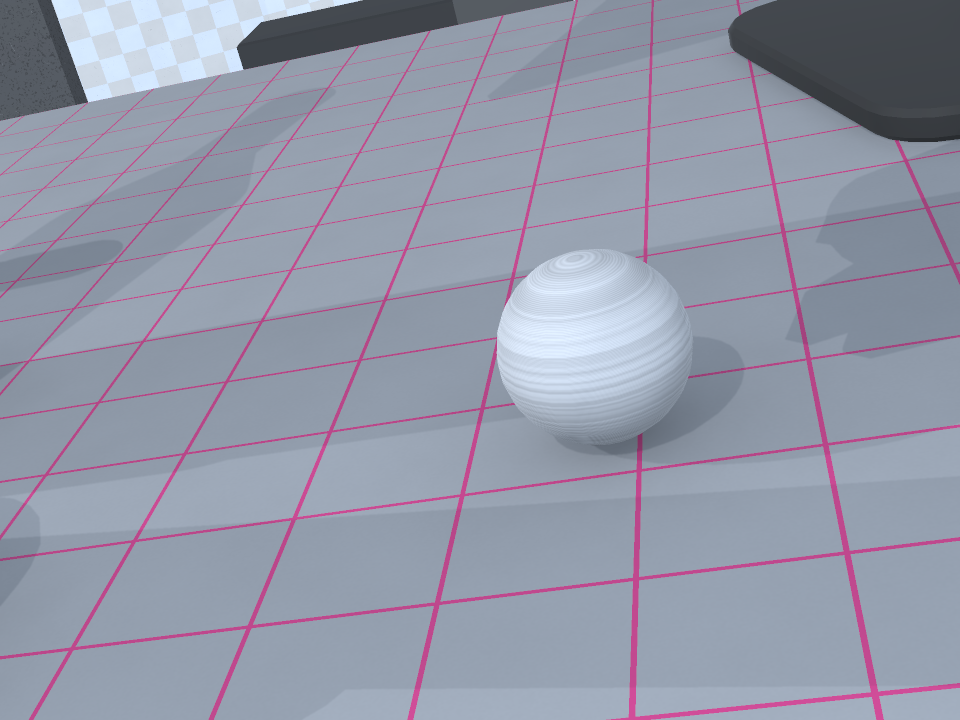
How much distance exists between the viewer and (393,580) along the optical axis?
26.7 centimetres

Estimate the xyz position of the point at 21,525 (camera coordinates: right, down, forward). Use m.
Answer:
(-0.104, 0.037, 0.322)

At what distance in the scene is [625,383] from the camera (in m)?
0.27

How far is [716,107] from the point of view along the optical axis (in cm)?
47.7

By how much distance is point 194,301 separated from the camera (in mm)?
427

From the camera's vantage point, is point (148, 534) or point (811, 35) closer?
point (148, 534)

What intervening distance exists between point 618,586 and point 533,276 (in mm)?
67

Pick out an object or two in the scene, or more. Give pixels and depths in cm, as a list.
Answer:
- ball (594, 346): 27.0 cm

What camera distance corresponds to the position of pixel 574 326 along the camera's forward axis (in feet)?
0.89

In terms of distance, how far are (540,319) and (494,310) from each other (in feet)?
0.31

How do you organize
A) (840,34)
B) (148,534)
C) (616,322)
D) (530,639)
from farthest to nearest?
1. (840,34)
2. (148,534)
3. (616,322)
4. (530,639)

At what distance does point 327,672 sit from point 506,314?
0.08m

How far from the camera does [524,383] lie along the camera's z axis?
278 mm

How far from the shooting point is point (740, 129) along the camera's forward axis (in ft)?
1.48

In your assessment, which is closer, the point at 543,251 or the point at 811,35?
the point at 543,251

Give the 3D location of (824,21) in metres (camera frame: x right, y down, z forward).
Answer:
(0.122, -0.120, 0.503)

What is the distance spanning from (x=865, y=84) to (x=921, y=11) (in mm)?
74

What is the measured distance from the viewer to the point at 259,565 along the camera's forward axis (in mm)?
283
